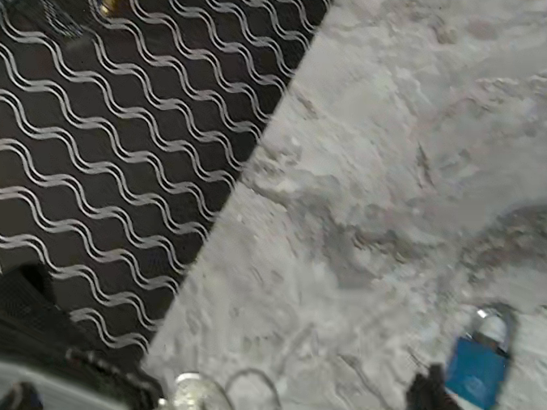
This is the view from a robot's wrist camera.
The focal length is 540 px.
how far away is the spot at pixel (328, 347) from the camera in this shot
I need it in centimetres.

50.9 cm

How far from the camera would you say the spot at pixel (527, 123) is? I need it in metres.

0.462 m

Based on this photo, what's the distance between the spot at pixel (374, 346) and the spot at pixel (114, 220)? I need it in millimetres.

398 mm

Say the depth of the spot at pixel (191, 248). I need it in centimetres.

80.2 cm

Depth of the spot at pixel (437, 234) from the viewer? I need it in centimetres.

47.8 cm

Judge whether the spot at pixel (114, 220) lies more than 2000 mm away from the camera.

no

